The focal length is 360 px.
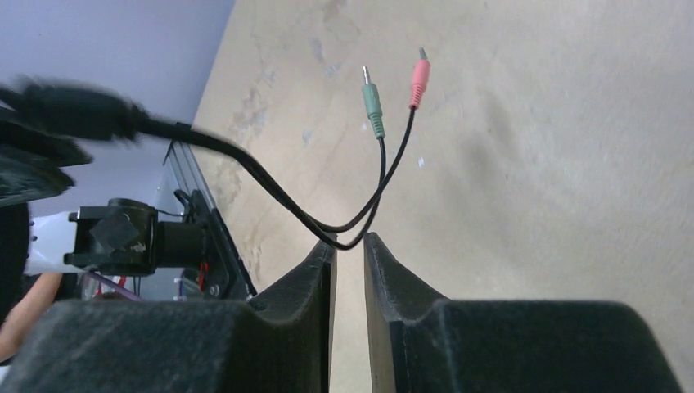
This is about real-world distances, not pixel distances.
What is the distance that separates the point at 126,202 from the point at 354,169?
29.6 centimetres

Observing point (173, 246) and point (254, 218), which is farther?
point (173, 246)

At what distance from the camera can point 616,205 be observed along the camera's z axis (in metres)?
0.170

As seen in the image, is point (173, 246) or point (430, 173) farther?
point (173, 246)

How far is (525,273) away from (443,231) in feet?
0.191

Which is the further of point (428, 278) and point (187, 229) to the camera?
point (187, 229)

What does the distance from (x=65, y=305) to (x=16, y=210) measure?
0.161 metres

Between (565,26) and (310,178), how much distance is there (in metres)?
0.237

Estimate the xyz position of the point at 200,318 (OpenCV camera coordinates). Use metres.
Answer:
(-0.015, 0.011, 0.034)

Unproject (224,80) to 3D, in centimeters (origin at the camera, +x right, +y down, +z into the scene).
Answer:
(-20.0, -18.9, 54.9)

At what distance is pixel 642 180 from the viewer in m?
0.164

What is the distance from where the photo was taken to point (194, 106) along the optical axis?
66.7cm

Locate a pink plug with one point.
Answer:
(417, 82)

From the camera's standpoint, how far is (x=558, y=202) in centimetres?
18.9

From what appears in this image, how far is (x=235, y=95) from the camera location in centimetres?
51.4

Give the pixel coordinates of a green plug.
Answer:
[374, 101]

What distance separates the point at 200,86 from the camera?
25.62 inches

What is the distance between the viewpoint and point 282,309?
7.0 cm

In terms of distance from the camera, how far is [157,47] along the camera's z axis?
58.2cm
